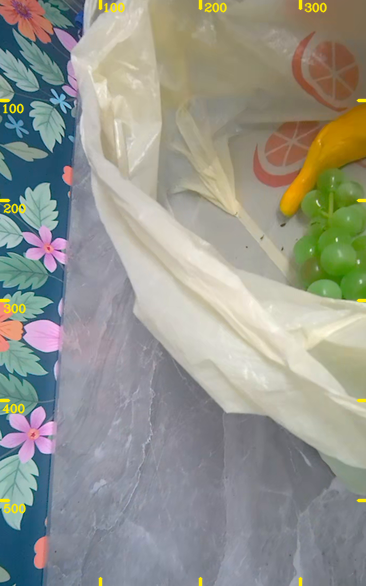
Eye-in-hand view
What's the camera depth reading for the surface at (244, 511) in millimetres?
Around 233 millimetres.
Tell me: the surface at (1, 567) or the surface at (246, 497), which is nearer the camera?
The surface at (246, 497) sits closer.
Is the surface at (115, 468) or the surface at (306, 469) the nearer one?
I'd say the surface at (306, 469).
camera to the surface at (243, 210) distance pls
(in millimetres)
Approximately 310 millimetres.
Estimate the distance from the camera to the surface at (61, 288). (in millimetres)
Close to 520 millimetres.
